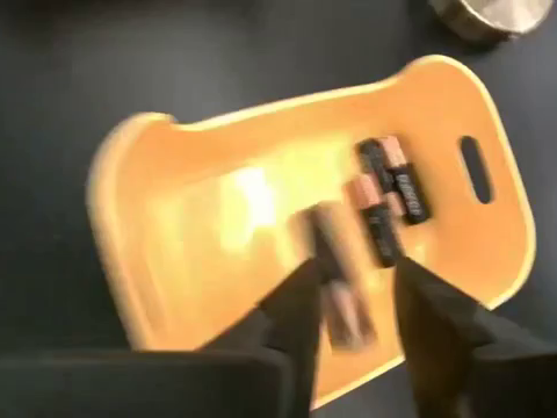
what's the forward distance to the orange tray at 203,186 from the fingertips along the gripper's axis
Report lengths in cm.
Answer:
6.0 centimetres
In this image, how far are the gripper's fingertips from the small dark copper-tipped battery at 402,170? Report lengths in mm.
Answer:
86 millimetres
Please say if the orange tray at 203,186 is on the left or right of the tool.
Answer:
Left
